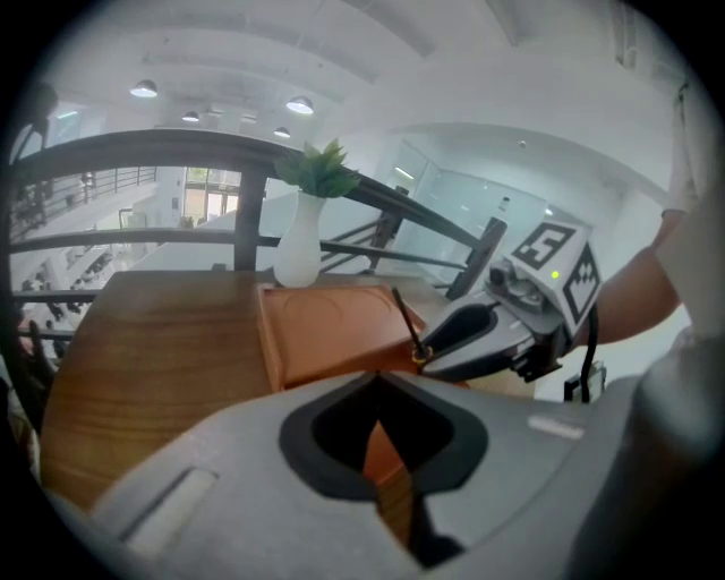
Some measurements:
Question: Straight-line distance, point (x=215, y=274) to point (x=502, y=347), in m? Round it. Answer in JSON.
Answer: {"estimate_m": 0.49}

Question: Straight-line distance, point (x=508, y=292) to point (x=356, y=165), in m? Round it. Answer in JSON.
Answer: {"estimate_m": 4.21}

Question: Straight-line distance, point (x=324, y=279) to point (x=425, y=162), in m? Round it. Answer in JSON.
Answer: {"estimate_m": 4.50}

